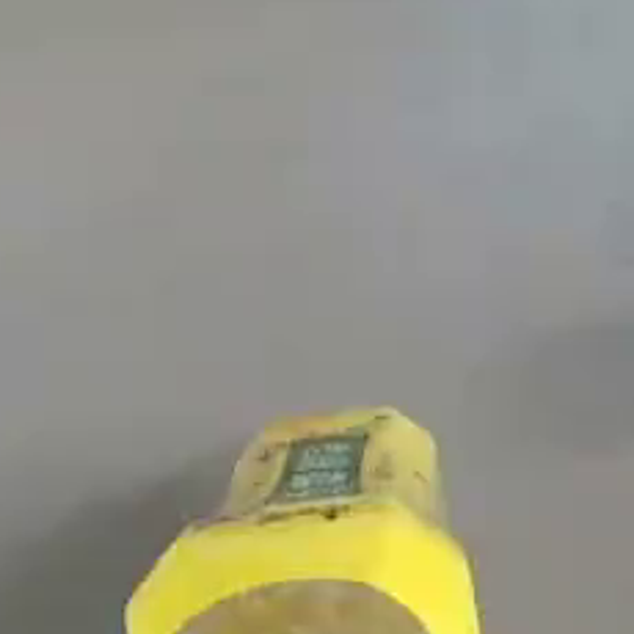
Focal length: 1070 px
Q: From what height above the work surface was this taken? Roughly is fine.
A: approximately 51cm
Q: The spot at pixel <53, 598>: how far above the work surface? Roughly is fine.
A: approximately 0cm
